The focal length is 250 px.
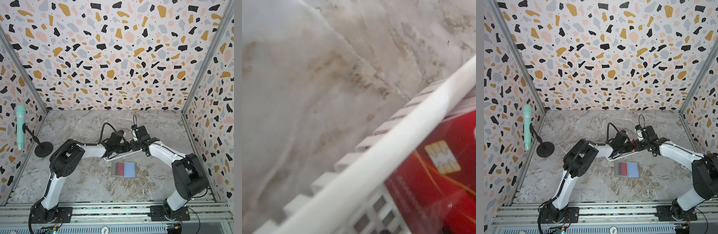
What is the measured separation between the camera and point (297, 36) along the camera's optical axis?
0.295ft

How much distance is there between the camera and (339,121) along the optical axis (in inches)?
3.76

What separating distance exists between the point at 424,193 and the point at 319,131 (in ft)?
0.142

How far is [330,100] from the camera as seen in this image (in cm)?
9.4

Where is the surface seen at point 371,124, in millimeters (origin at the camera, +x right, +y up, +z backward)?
(6, -3, -102)

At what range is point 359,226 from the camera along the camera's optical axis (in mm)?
96

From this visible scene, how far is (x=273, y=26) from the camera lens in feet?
0.283

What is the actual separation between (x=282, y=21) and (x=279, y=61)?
1.3 cm

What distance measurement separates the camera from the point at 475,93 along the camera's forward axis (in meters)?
0.072

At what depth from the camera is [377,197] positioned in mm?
100

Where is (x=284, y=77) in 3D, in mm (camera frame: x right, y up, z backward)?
(-23, 12, -87)

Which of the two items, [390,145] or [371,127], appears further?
[371,127]

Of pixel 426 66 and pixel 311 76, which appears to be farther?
pixel 426 66

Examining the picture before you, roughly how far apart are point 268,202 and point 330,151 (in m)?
0.023

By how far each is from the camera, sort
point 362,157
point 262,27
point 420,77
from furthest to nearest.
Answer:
point 420,77
point 262,27
point 362,157

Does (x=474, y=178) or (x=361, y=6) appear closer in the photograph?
(x=474, y=178)

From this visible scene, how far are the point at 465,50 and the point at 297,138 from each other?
0.345 feet

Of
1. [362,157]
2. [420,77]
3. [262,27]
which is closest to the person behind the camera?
[362,157]

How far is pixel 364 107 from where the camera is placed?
10.1 centimetres

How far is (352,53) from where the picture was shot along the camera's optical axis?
0.327 ft

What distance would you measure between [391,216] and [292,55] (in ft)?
0.226

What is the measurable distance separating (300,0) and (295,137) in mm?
44

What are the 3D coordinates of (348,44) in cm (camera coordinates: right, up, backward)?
(-0.3, 2.6, -9.9)
